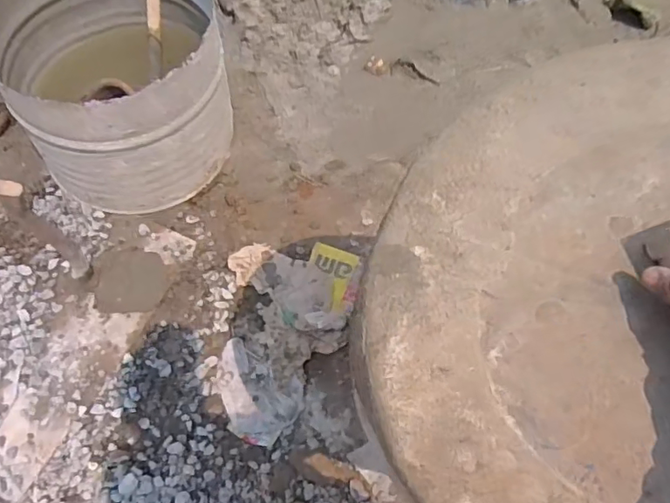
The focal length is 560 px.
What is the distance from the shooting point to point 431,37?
73.77 inches

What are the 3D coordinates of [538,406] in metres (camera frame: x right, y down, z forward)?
(0.172, 0.132, 0.479)

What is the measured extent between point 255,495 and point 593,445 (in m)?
0.96

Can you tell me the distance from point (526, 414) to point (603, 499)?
8.7 centimetres

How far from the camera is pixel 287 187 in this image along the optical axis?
5.440ft

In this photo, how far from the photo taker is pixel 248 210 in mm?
1597

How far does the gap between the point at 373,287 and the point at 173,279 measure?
1100mm

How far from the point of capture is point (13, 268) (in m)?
1.54

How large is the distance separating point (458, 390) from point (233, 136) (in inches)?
55.66

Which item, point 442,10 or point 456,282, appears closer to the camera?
point 456,282

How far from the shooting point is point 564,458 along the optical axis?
46.5 centimetres

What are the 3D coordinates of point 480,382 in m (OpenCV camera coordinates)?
(0.124, 0.114, 0.486)

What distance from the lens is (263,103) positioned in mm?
1824

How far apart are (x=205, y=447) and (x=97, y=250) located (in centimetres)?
63.7

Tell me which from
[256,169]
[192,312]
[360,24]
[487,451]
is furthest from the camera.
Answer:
[360,24]

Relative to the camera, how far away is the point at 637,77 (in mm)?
553

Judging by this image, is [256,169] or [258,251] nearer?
[258,251]

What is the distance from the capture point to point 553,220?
1.707 ft

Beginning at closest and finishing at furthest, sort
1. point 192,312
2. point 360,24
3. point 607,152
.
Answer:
1. point 607,152
2. point 192,312
3. point 360,24

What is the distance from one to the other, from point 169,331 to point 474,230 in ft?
3.59

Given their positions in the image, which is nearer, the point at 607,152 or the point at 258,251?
the point at 607,152

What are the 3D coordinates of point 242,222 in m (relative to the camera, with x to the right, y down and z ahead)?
(-0.263, -0.079, 1.582)

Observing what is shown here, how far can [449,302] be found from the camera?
19.87 inches
